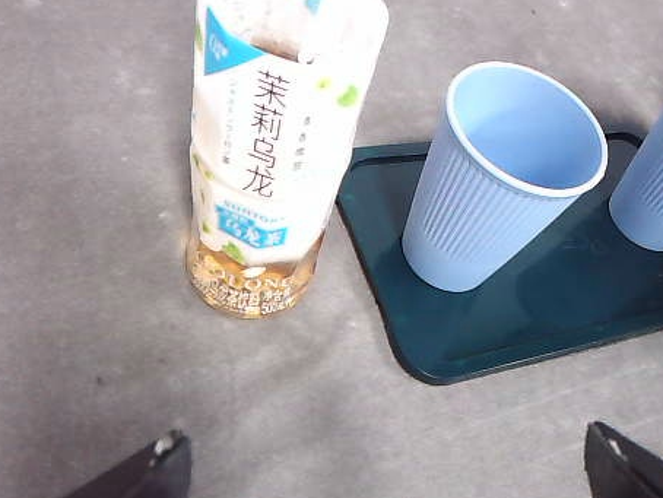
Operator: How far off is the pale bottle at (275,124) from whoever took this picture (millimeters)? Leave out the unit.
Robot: 238
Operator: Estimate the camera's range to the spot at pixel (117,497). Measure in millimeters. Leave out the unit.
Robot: 96
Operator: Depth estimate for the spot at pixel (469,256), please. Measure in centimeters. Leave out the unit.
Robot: 35.2
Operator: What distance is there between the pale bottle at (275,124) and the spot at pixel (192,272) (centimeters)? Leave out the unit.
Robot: 13.4
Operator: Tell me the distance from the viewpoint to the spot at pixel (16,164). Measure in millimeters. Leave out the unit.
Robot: 380
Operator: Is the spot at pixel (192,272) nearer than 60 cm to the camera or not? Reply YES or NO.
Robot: YES
